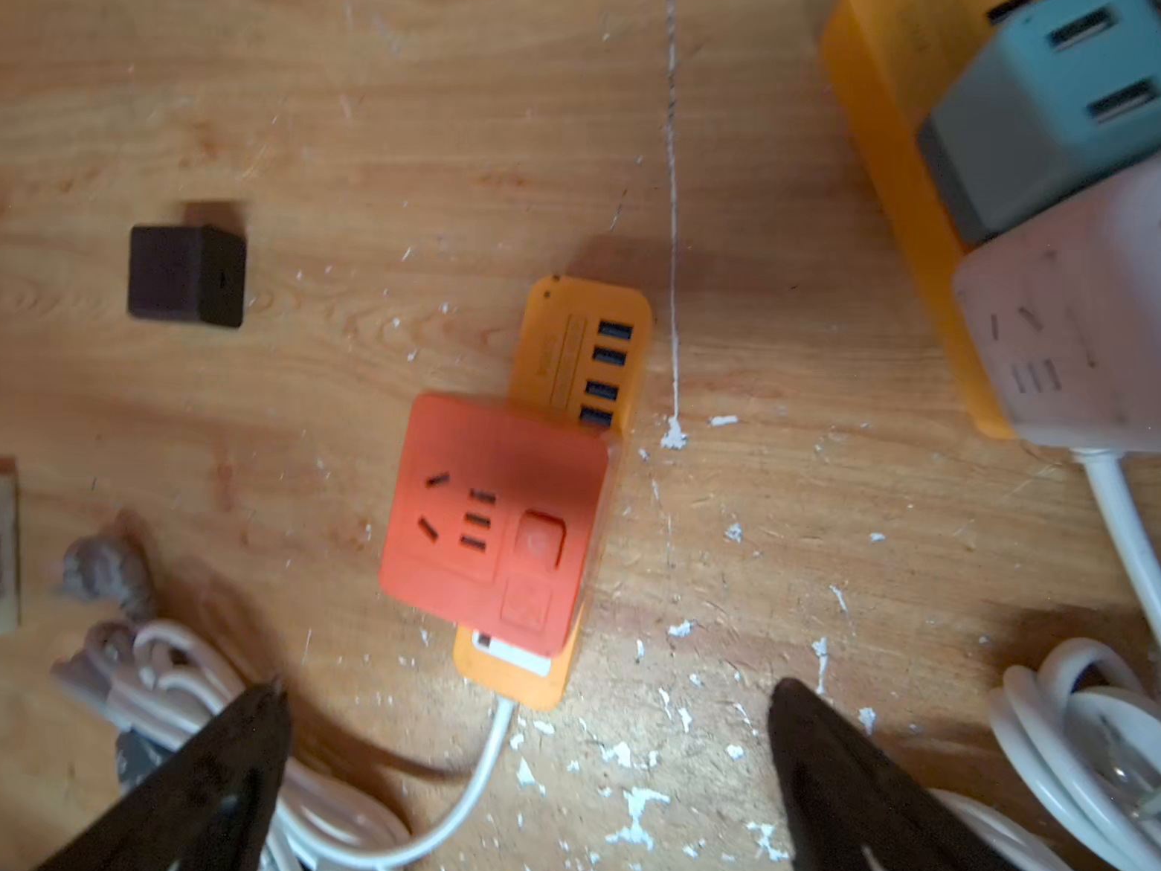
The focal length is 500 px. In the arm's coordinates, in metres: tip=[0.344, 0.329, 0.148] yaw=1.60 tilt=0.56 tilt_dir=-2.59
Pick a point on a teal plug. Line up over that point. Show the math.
Teal plug: pixel (1076, 91)
Spot straight below the gripper: (575, 626)
Offset right in the picture: about 0.112 m
Offset up in the picture: about 0.120 m
Picture right, in the arm's axes = (cos(yaw), sin(yaw)) = (cos(1.60), sin(1.60)) = (-0.029, 1.000)
Picture up, in the arm's axes = (-sin(yaw), cos(yaw)) = (-1.000, -0.029)
Move = offset right * picture right + offset up * picture up = 0.112 * (-0.029, 1.000) + 0.120 * (-1.000, -0.029) = (-0.123, 0.109) m
Target = tip + move = (0.344, 0.329) + (-0.123, 0.109) = (0.221, 0.438) m
Distance to move = sqrt((-0.123)^2 + 0.109^2) = 0.164 m
Lined up before the move (within 0.02 m)? 0.164 >= 0.02, so no
